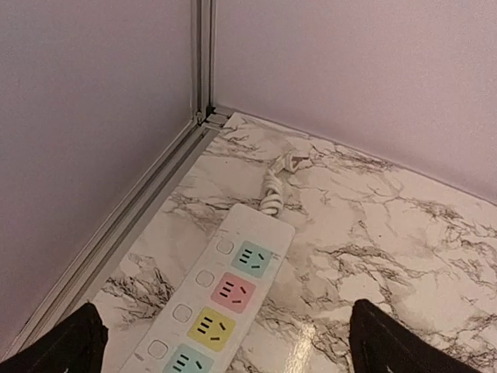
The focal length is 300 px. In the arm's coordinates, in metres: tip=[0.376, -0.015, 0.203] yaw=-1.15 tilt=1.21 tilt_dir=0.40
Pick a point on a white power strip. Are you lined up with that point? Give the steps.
White power strip: pixel (197, 334)
Where the gripper would land if it went straight down: below the picture
Error right in the picture ≈ -0.017 m
Error up in the picture ≈ 0.034 m
Picture right, in the arm's axes = (cos(yaw), sin(yaw)) = (cos(-1.15), sin(-1.15)) = (0.408, -0.913)
Picture up, in the arm's axes = (-sin(yaw), cos(yaw)) = (0.913, 0.408)
Move = error right * picture right + error up * picture up = -0.017 * (0.408, -0.913) + 0.034 * (0.913, 0.408) = (0.024, 0.029) m
New position = tip + move = (0.376, -0.015) + (0.024, 0.029) = (0.400, 0.014) m
Length of the move = sqrt(0.024^2 + 0.029^2) = 0.038 m
Lined up (within 0.02 m)? 0.038 >= 0.02, so no
